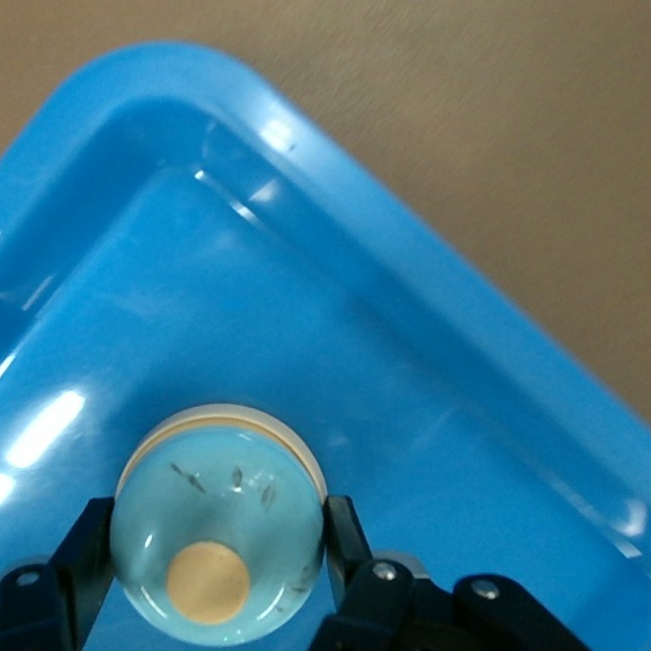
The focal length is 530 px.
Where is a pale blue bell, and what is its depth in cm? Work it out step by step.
Position in the image: (220, 513)
Opposite edges: (112, 518), (323, 532)
Span in pixels = √((323 - 112)² + (532 - 518)²) = 211 px
Real span ≈ 5.4 cm
Depth = focal length × real span / span in pixels = 530 × 5.4 / 211 = 13.6 cm
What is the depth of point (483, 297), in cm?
13.4
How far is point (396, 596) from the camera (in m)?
0.104
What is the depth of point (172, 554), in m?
0.125
